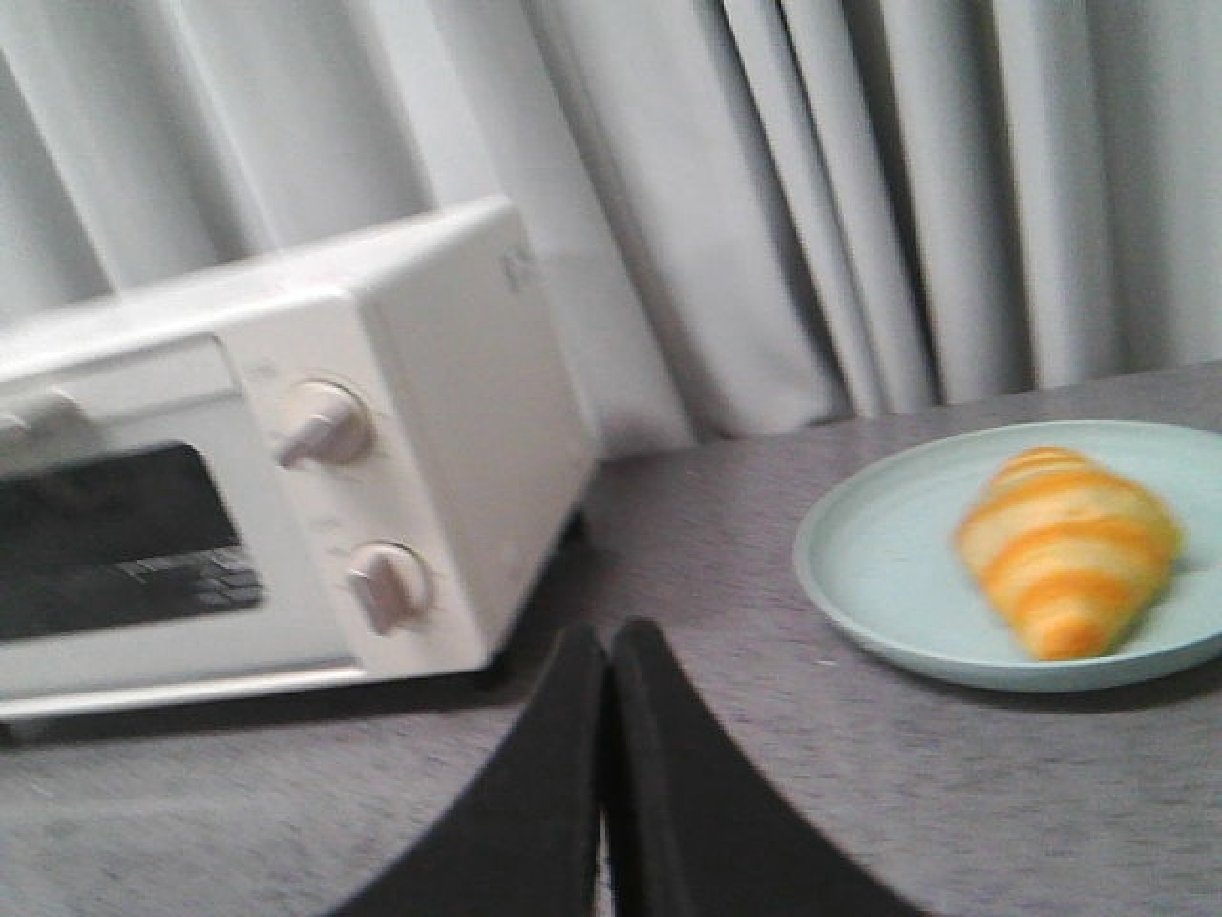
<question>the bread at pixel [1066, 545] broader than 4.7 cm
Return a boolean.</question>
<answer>true</answer>
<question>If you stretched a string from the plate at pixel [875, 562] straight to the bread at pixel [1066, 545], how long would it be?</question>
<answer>10.7 cm</answer>
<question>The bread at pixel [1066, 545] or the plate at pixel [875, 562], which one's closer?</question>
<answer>the bread</answer>
